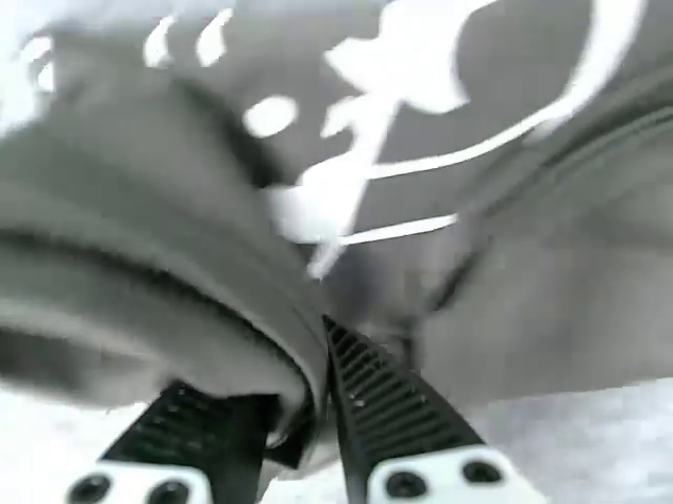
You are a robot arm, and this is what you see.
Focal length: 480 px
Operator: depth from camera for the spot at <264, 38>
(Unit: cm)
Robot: Its depth is about 11.6 cm.
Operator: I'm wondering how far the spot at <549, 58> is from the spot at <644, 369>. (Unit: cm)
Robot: The distance is about 10.1 cm.
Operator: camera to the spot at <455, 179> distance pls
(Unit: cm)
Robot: Around 12.8 cm.
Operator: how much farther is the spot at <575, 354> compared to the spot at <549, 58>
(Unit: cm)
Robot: The gap is 3.6 cm.
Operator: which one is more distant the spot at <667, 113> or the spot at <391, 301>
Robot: The spot at <391, 301> is further away.
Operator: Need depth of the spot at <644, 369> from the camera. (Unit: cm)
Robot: It's roughly 14.8 cm from the lens.
